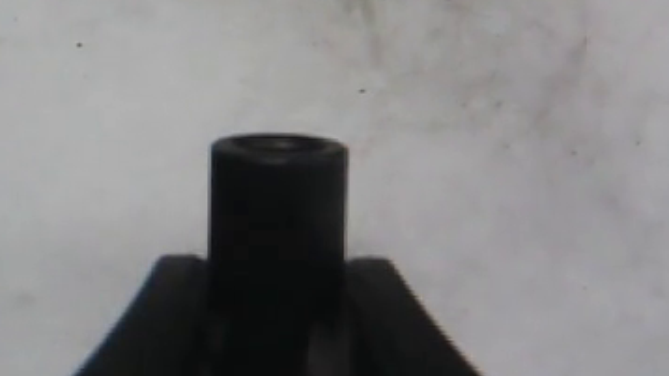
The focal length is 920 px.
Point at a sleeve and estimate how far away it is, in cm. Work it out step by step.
Position in the image: (279, 242)
Edge pixels: (208, 280), (344, 282)
Apparent size = sqrt((344 - 208)**2 + (282 - 280)**2) = 136 px
Physical size ~ 1.7 cm
Depth = focal length * physical size / apparent size = 920 * 1.7 / 136 = 11.5 cm
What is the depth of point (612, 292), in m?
0.367
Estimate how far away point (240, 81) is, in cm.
35.0
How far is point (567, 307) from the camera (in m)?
0.363
